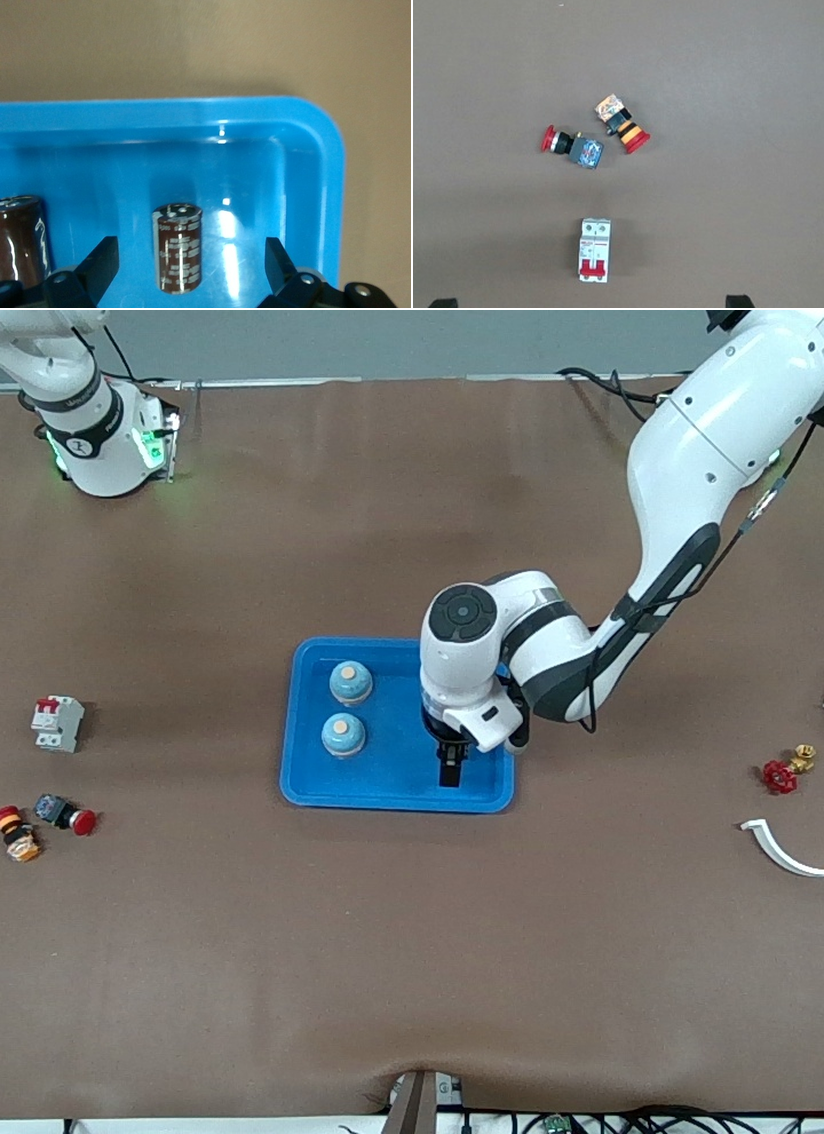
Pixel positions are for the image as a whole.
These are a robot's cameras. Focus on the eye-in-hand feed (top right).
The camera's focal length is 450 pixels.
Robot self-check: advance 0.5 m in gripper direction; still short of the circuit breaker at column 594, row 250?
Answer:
No.
